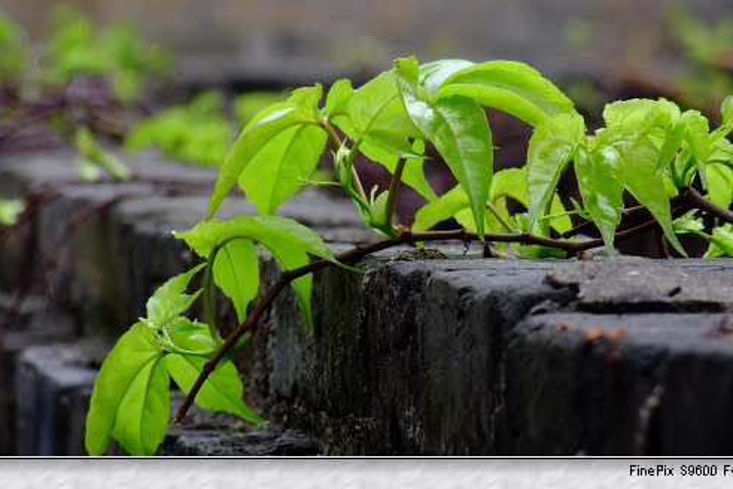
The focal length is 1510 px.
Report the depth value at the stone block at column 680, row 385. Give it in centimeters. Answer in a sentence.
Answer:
The stone block at column 680, row 385 is at a depth of 62.9 centimeters.
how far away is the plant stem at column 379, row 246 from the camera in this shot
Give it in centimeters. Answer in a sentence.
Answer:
In this image, the depth of the plant stem at column 379, row 246 is roughly 81.7 centimeters.
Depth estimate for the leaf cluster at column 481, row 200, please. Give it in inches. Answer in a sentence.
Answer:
From the viewpoint of this photo, the leaf cluster at column 481, row 200 is 29.1 inches away.
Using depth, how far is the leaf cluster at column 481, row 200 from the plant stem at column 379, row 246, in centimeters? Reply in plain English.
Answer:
Straight-line distance, the leaf cluster at column 481, row 200 to the plant stem at column 379, row 246: 9.6 centimeters.
